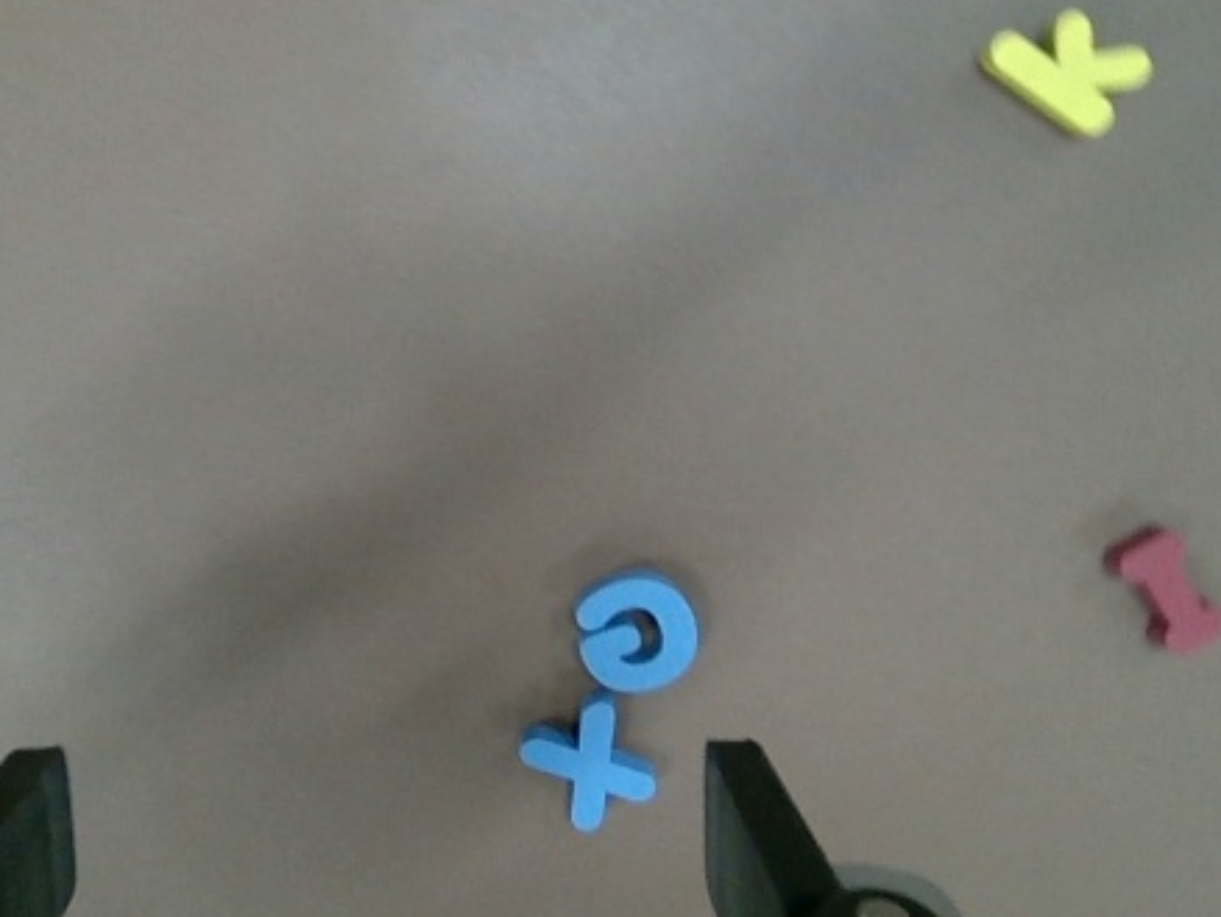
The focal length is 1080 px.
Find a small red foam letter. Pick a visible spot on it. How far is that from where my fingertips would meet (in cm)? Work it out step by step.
Where the fingertips would meet: pixel (389, 759), depth ~ 16.4 cm
Small red foam letter: pixel (1152, 558), depth ~ 27.5 cm
Ahead = object depth - fingertip depth = 27.5 - 16.4 = 11.1 cm
Right of the fingertips ~ 18.9 cm
Down from the fingertips ~ -1.0 cm
Total distance = sqrt(ahead**2 + right**2 + down**2) = sqrt(11.1**2 + 18.9**2 + (-1.0)**2) = 21.9 cm
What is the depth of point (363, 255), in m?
0.282
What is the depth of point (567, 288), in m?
0.280
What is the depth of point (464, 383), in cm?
28.6
